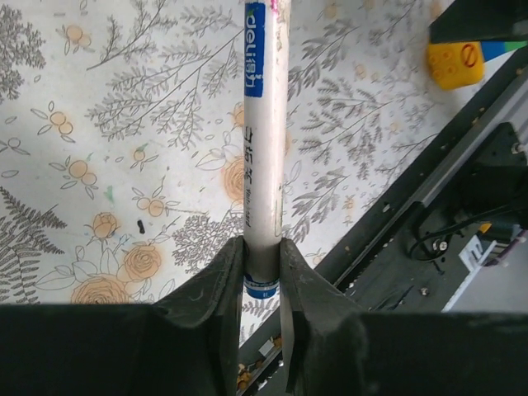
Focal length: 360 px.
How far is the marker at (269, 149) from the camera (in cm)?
12.6
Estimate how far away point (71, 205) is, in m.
0.251
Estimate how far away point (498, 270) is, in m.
0.450
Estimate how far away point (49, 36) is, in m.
0.240
